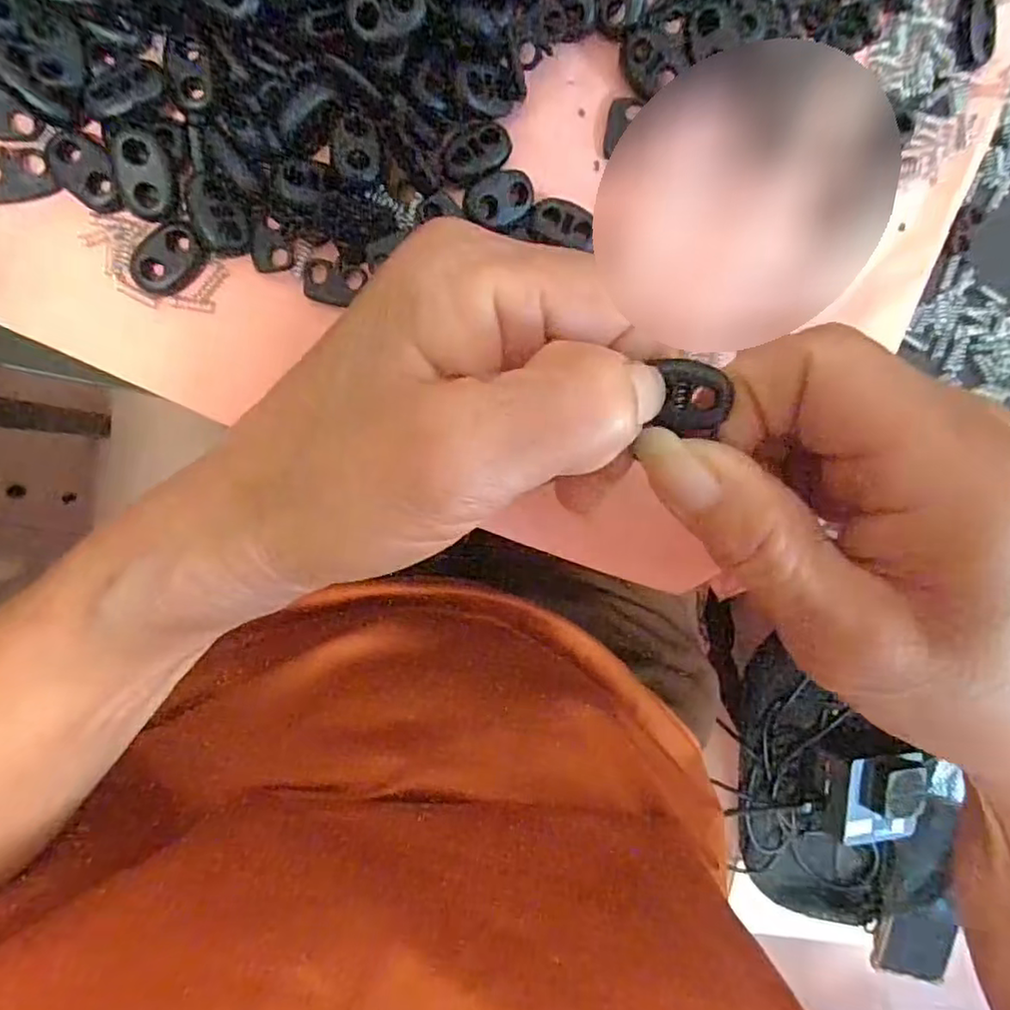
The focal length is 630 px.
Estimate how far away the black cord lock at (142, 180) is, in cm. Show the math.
Edge pixels: (131, 128), (153, 221)
Real span: about 2.5 cm
Span in pixels = sqrt((153 - 131)^2 + (221 - 128)^2) = 96 px
Distance from the camera = focal length * real span / span in pixels = 630 * 2.5 / 96 = 16.4 cm
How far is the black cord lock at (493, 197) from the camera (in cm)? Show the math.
Edge pixels: (463, 199), (533, 199)
Real span: about 2.1 cm
Span in pixels = 533 - 463 = 70 px
Distance from the camera = focal length * real span / span in pixels = 630 * 2.1 / 70 = 18.9 cm
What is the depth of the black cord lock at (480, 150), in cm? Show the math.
Edge pixels: (443, 172), (507, 134)
Real span: about 2.1 cm
Span in pixels = sqrt((507 - 443)^2 + (172 - 134)^2) = 74 px
Distance from the camera = focal length * real span / span in pixels = 630 * 2.1 / 74 = 17.9 cm
